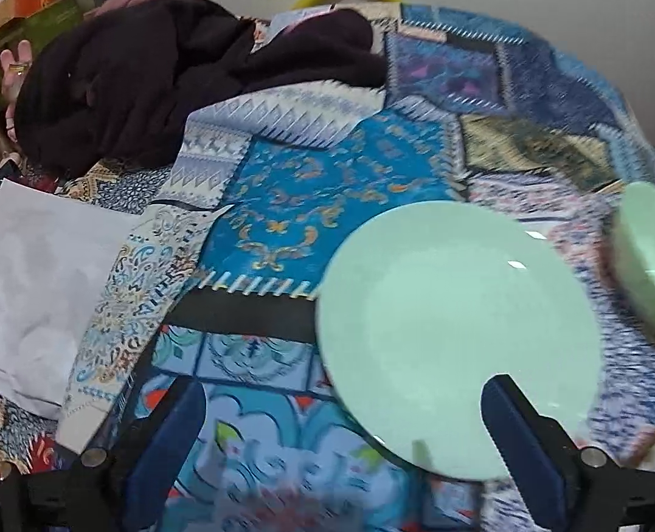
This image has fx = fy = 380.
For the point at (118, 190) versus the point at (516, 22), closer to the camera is the point at (118, 190).
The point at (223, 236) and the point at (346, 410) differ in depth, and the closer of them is the point at (346, 410).
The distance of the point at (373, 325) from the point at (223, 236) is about 126 millimetres.
